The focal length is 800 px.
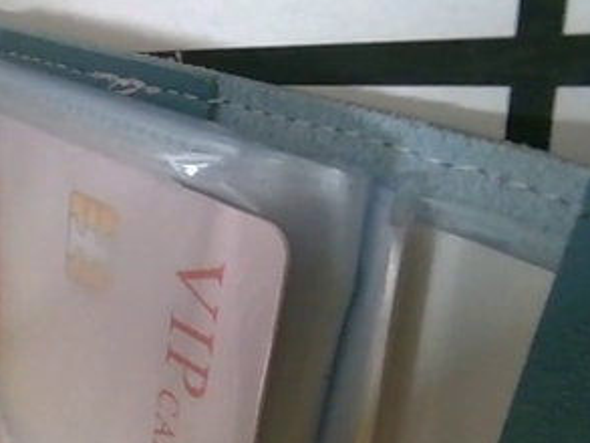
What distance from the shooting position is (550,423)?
0.230ft

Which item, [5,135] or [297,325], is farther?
[5,135]

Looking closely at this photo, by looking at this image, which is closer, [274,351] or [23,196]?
[274,351]

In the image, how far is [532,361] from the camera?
0.071 metres

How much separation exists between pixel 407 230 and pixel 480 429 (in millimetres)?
20

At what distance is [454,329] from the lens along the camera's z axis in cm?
7.6

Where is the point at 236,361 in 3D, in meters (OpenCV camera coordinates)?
(-0.006, 0.014, 0.080)

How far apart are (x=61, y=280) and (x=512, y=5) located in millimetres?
60

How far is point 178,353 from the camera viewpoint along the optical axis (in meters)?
0.086

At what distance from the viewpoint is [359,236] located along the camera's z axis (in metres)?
0.079

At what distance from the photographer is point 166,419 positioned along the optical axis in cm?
8.8

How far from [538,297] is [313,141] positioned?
0.027 meters

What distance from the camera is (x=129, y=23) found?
10.1cm

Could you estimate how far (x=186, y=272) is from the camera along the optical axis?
3.29 inches

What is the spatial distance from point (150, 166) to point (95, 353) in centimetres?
2.6

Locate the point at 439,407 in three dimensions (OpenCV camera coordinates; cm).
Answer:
(1.4, 1.8, 7.8)
